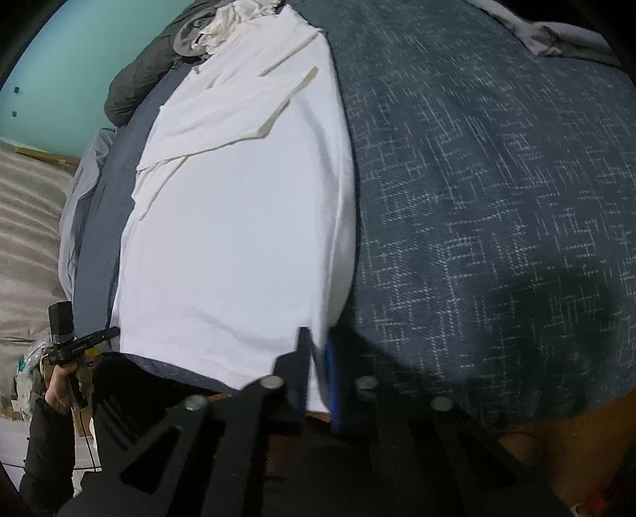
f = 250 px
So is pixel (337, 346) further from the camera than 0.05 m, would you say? Yep
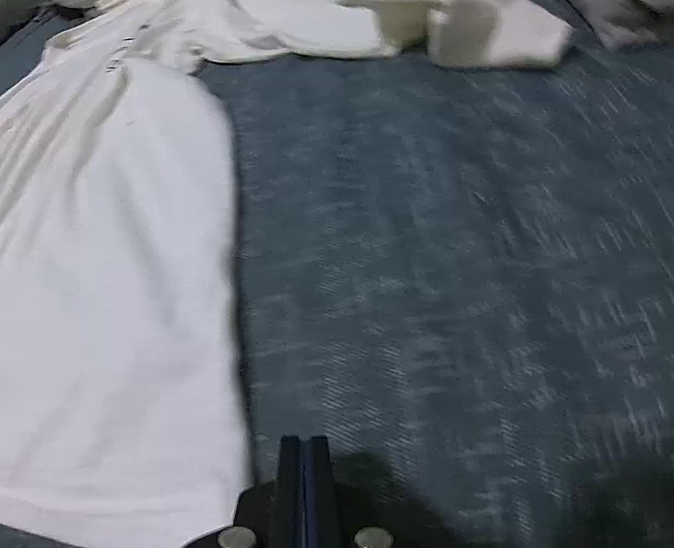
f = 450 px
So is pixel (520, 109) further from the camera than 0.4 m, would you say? Nope
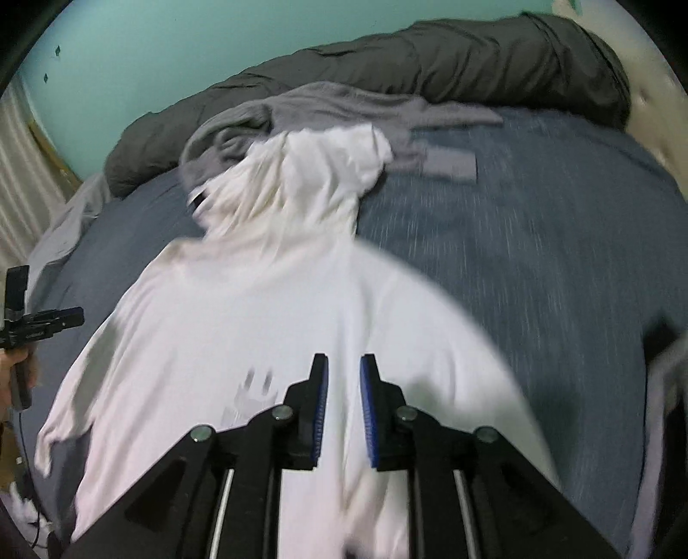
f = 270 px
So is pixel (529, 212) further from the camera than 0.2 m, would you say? Yep
